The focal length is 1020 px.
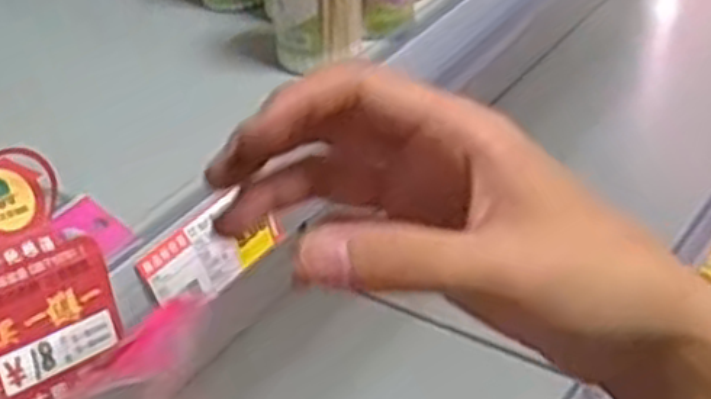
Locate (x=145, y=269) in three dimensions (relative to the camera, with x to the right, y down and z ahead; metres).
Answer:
(-0.098, 0.033, 0.469)

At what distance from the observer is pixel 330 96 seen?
32.6 centimetres

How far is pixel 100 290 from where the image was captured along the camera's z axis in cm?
44.5

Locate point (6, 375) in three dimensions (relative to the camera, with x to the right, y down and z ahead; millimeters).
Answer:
(-145, 73, 409)

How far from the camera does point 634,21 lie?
8.083ft

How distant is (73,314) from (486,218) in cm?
20.1

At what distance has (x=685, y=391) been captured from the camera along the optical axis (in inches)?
13.65

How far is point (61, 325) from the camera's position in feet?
1.408

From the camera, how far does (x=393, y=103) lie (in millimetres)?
330

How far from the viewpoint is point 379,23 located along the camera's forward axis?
0.627 meters

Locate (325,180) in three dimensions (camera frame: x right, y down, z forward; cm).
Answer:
(-1.1, -0.7, 37.1)

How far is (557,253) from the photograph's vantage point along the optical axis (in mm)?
312

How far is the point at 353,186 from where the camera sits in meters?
0.372
